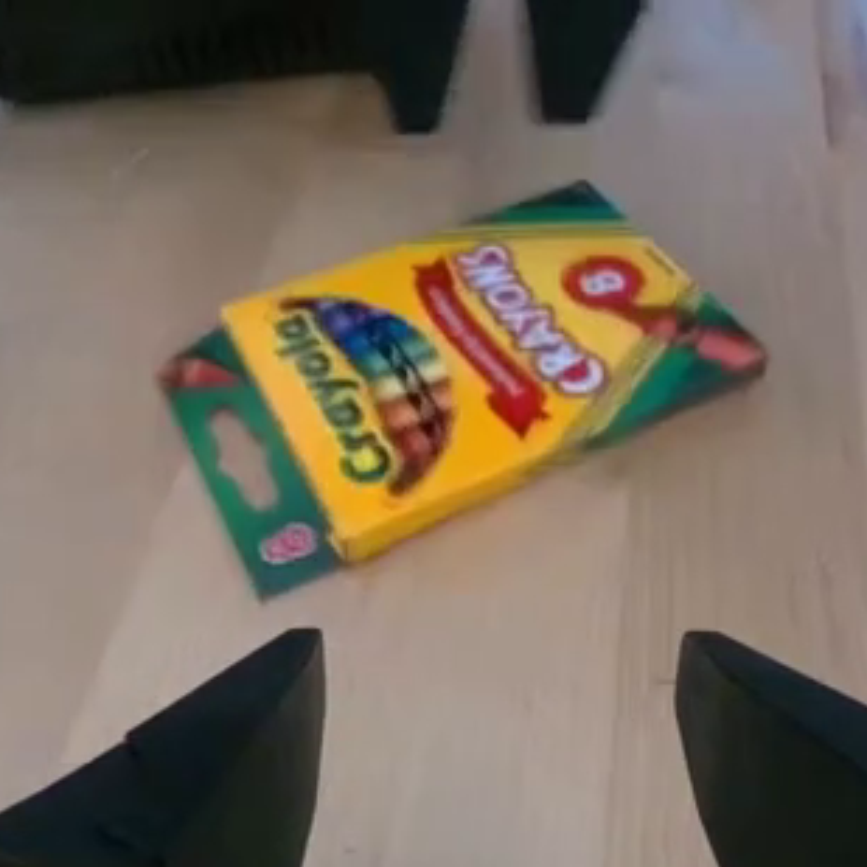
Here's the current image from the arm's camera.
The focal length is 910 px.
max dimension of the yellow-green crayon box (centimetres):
11
